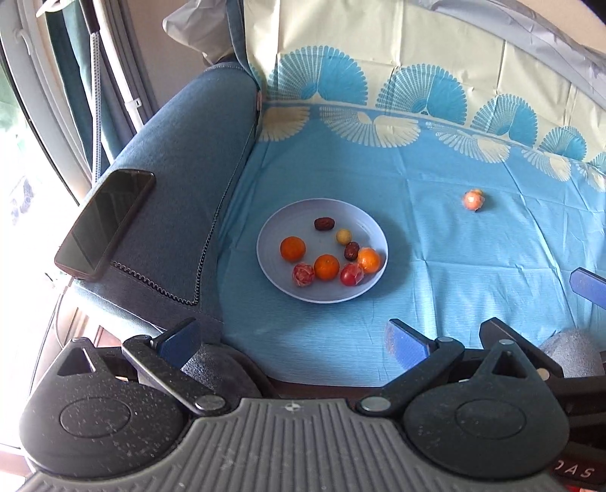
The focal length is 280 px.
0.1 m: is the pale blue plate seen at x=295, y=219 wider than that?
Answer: yes
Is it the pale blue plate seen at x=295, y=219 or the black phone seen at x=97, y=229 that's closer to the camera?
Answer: the black phone
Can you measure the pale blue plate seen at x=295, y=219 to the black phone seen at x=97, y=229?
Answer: approximately 30.3 cm
